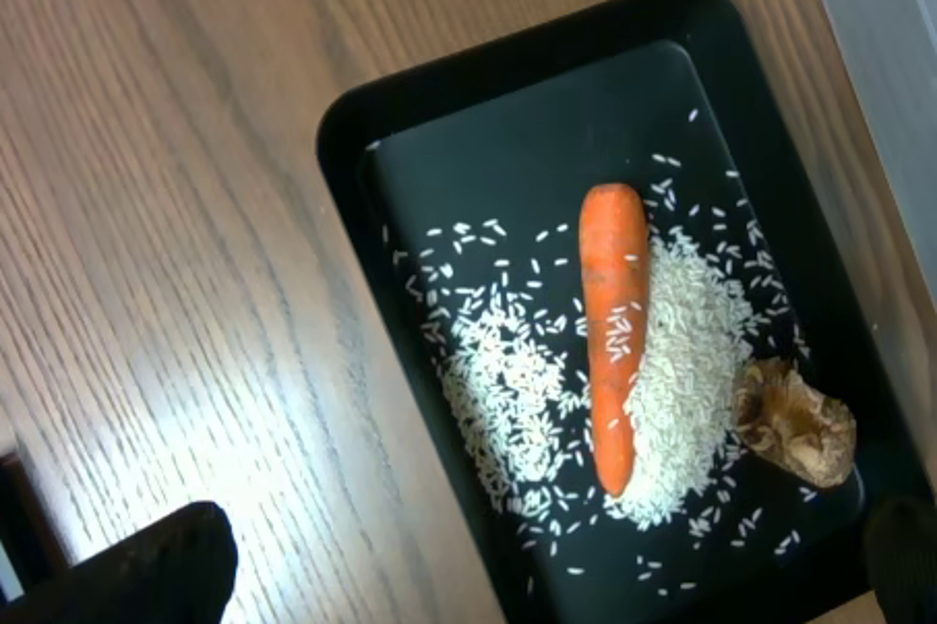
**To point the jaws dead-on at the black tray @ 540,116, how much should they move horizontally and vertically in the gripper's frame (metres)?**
left 0.006m; up 0.009m

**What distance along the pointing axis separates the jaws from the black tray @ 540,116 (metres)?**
0.247m

